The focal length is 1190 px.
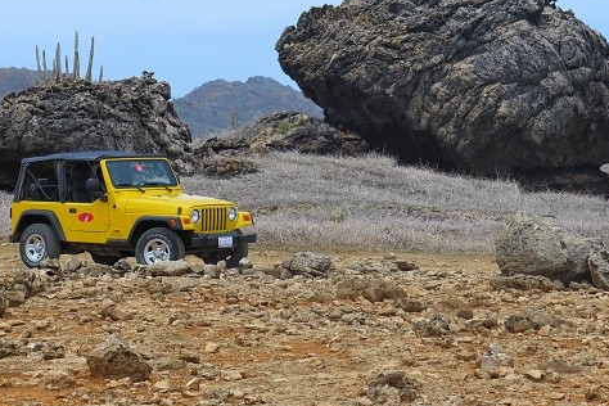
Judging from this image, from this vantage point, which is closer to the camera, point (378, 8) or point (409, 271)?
point (409, 271)

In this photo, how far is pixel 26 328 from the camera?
1111 cm

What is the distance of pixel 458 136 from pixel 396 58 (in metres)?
3.16

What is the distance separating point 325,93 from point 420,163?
4.11 meters

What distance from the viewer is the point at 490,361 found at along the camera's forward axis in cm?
931

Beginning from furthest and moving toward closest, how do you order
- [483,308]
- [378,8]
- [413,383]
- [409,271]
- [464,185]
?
[378,8], [464,185], [409,271], [483,308], [413,383]

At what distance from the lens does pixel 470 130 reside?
3475 centimetres

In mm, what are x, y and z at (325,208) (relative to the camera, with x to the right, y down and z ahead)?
(462, 126, 25924)

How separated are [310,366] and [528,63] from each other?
87.9 ft

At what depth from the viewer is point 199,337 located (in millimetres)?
10688

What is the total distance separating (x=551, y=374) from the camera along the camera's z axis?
29.6 feet

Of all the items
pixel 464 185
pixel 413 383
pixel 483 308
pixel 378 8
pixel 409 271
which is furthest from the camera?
pixel 378 8

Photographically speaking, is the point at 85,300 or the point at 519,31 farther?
the point at 519,31

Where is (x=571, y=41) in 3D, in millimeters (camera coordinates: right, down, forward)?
(7988, -4831, 35704)

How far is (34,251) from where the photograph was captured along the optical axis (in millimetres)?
17419

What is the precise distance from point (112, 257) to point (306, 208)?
349 inches

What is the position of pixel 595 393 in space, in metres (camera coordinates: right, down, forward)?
(2.03, 1.33, 8.32)

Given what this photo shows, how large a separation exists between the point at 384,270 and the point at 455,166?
20674 millimetres

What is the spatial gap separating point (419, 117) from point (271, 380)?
27.5 meters

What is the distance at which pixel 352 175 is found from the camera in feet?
109

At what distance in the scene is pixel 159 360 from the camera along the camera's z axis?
9406 mm

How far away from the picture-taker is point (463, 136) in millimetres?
34995
